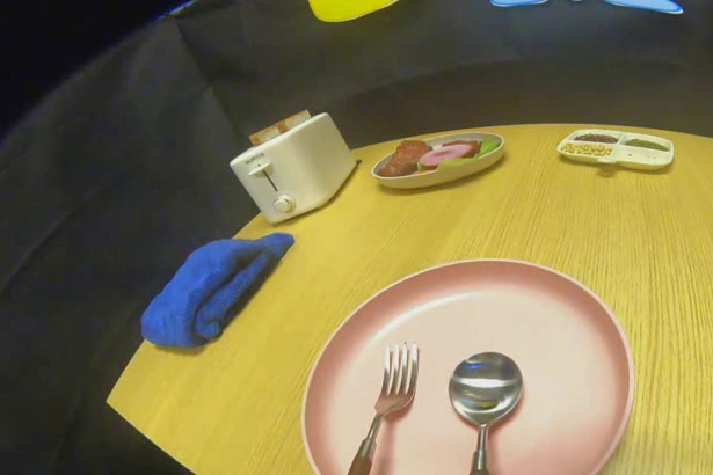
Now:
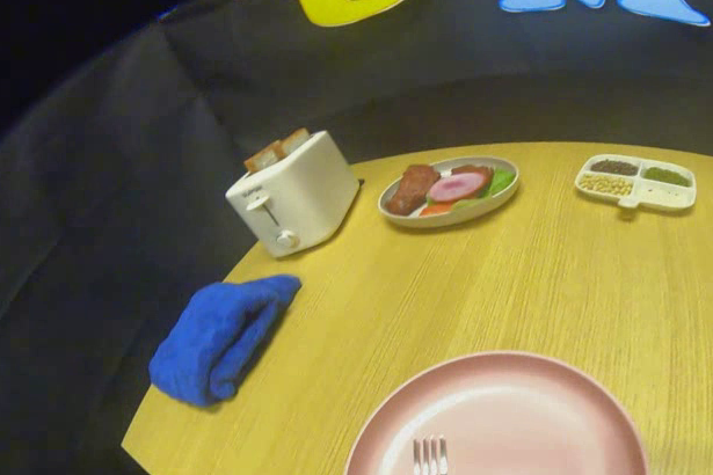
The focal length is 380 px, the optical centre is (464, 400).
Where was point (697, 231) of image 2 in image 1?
[674, 183]
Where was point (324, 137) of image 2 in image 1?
[324, 117]
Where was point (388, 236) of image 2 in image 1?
[379, 198]
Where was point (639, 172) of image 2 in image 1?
[619, 141]
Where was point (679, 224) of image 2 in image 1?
[657, 179]
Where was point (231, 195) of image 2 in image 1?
[234, 163]
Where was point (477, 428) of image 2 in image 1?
[449, 334]
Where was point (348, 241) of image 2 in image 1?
[341, 206]
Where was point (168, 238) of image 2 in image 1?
[171, 218]
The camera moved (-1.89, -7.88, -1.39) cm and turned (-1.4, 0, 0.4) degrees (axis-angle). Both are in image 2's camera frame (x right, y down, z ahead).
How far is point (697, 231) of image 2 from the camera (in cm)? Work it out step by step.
Same point in image 1: (674, 183)
Lens distortion: too large to triangulate
Depth by eye ≈ 32.4 cm
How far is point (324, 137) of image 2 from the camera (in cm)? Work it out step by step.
Same point in image 1: (324, 117)
Lens distortion: too large to triangulate
Depth by eye ≈ 41.3 cm
